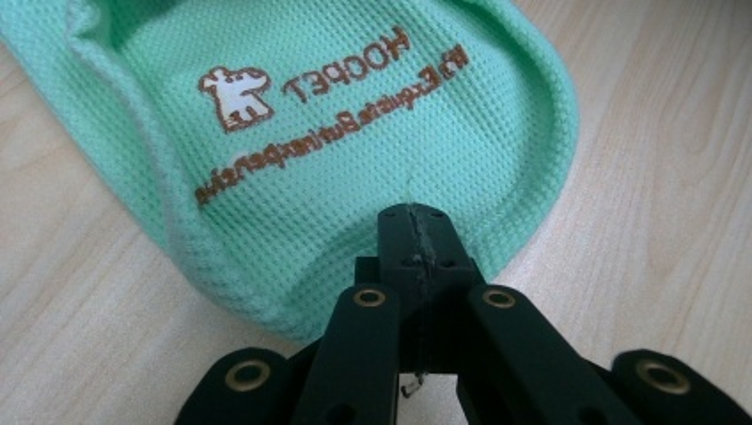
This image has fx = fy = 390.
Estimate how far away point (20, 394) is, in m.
0.091
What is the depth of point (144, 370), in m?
0.096
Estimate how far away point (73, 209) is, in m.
0.105
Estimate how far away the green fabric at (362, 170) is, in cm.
10.0
